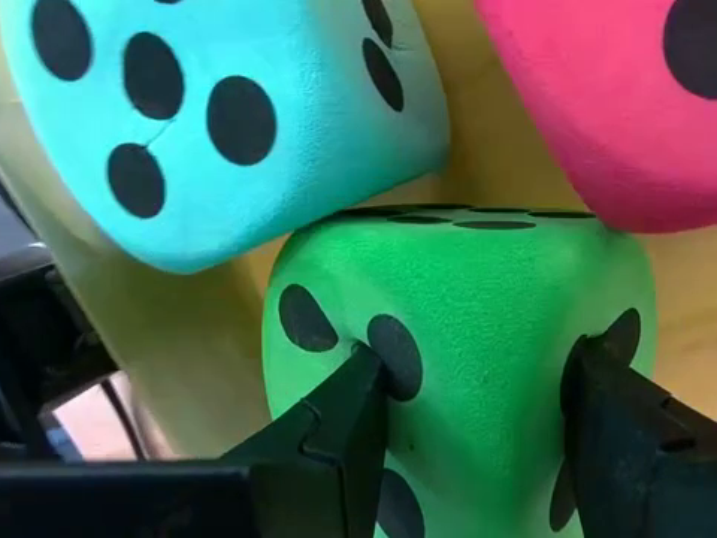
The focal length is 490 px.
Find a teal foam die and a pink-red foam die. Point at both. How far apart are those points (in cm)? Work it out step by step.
Teal foam die: pixel (215, 121), depth ~ 9.4 cm
Pink-red foam die: pixel (701, 103), depth ~ 7.5 cm
Offset in the image plane ~ 8.4 cm
Depth offset = 9.4 - 7.5 = 1.9 cm
Total distance = sqrt(offset in the image plane**2 + depth offset**2) = sqrt(8.4**2 + 1.9**2) = 8.6 cm
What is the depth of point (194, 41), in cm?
9.0
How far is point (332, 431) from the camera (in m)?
0.066
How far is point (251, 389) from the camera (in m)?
0.205
